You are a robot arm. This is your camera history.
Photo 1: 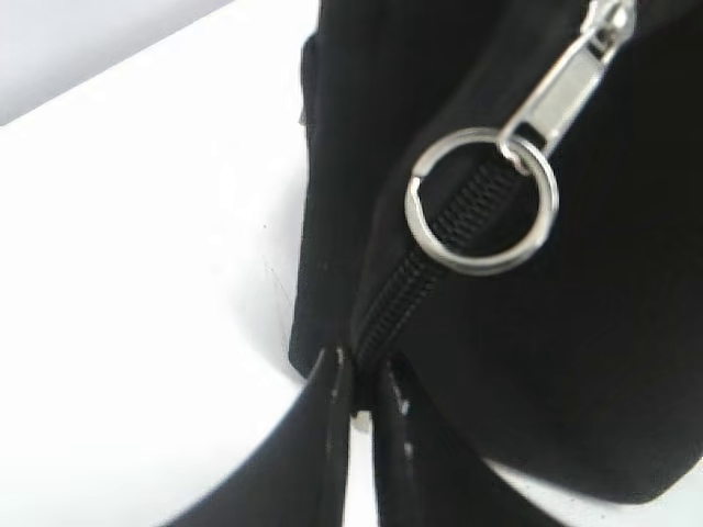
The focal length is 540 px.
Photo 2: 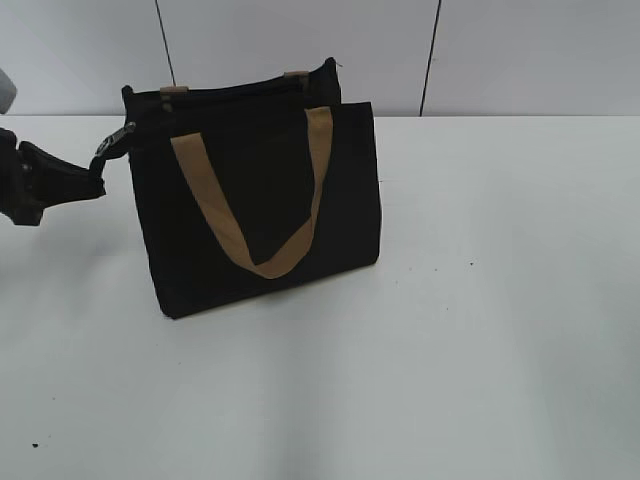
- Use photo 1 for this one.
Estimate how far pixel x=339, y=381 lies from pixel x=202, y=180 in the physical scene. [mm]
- About 242 mm apart.
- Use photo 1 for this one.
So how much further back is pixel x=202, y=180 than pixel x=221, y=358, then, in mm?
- That's about 60 mm.
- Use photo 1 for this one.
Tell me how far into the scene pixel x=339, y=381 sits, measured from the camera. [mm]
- 99 mm.
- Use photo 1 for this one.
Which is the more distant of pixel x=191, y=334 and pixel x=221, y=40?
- pixel x=221, y=40
